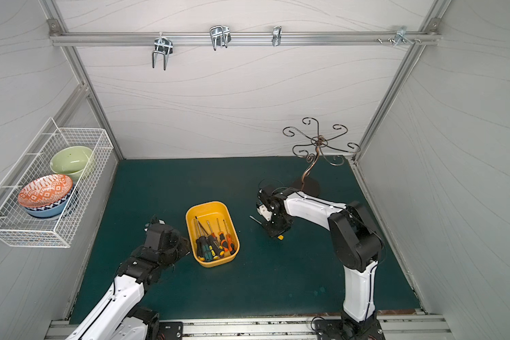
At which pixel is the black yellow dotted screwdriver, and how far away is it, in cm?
(216, 245), 89.0 cm
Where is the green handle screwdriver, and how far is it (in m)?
(203, 243), 0.909 m
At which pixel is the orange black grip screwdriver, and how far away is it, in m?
(231, 247), 0.906 m
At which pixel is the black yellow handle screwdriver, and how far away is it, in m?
(200, 240), 0.920 m
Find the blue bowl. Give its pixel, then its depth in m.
(55, 208), 0.585 m
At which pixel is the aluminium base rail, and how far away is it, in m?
(284, 336), 0.762 m
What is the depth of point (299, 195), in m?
0.688
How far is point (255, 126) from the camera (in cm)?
114.4
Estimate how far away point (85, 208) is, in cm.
67.1
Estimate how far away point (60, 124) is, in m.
0.781
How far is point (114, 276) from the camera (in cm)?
55.2
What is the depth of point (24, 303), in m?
0.677
